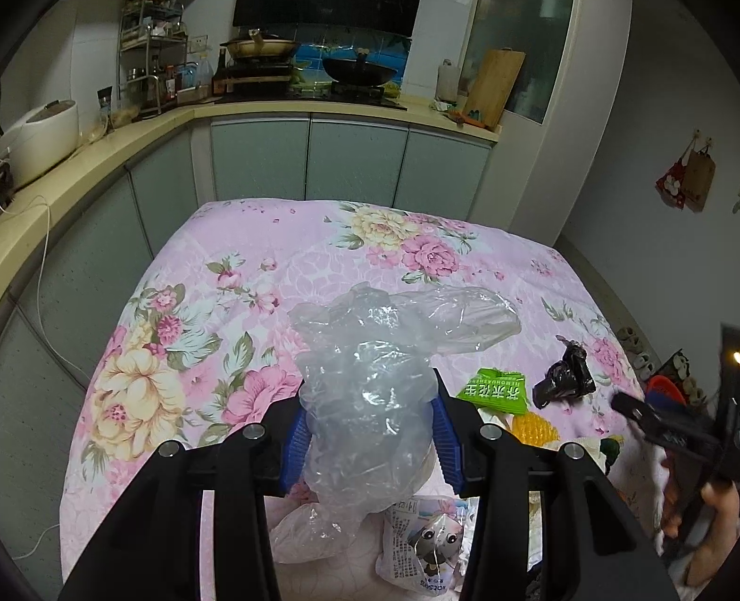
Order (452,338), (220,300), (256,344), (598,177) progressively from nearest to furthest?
(452,338), (256,344), (220,300), (598,177)

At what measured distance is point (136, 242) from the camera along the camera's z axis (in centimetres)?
54.0

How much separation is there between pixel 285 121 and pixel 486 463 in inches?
42.53

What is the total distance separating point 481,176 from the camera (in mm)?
1132

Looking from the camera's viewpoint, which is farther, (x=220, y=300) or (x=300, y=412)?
(x=220, y=300)

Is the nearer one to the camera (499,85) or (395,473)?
(395,473)

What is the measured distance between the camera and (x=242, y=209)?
36.7cm

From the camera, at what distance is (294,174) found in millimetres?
1003

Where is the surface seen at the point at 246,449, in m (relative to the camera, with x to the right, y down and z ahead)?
(-0.033, 0.040, 0.066)

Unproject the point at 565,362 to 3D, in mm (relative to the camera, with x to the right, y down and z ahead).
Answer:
(200, 63, 244)

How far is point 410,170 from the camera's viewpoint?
1.074m

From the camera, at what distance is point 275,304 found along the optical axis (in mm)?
274

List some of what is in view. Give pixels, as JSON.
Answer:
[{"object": "crumpled clear plastic bag", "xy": [370, 399]}]

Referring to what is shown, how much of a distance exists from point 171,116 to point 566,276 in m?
1.137

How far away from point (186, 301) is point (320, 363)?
22.6cm

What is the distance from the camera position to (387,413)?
96mm

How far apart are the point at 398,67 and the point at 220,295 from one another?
1543mm

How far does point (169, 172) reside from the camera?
0.676m
